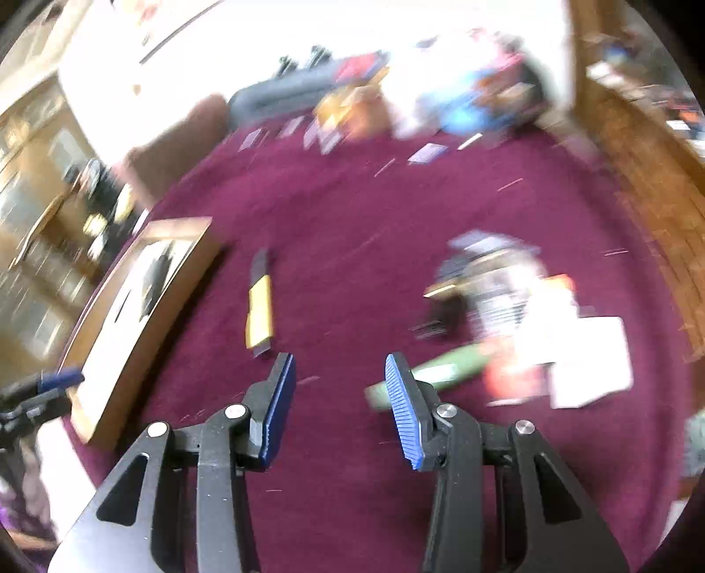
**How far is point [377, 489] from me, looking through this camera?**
5.2 inches, roughly.

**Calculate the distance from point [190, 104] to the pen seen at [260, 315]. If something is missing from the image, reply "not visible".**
That's roughly 67.5 inches.

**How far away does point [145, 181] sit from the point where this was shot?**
Estimated at 42.3 inches.

